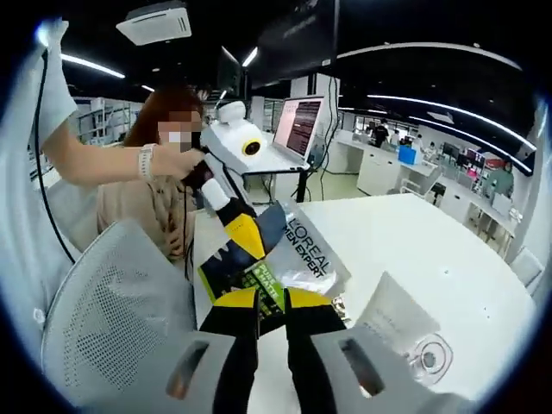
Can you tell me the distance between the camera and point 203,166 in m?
0.196

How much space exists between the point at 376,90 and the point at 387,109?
840 mm

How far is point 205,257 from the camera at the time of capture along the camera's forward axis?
1.168ft

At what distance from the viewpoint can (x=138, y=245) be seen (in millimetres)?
195

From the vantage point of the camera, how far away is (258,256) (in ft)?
0.593

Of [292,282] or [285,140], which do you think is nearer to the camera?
[292,282]

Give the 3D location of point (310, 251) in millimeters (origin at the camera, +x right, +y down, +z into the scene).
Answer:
(34, 42, 169)

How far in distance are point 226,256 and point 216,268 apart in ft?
0.072

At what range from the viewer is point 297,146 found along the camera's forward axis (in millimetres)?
610

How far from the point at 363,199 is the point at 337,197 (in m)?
1.843

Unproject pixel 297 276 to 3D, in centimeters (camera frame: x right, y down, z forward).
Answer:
(2.2, 6.5, 16.3)

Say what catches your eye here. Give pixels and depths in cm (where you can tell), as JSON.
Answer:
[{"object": "seated person", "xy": [142, 203]}, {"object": "white sachet", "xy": [395, 315], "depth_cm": 8.7}, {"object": "grey mesh chair", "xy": [112, 293]}, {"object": "screen", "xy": [302, 125], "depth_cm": 58.2}]

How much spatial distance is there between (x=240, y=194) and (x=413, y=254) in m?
0.488

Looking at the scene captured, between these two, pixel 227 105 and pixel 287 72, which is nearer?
pixel 227 105

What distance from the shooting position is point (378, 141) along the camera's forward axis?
3653 mm

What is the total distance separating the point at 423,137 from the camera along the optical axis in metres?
3.678

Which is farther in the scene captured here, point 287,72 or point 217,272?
point 287,72

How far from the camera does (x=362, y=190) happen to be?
9.155 ft
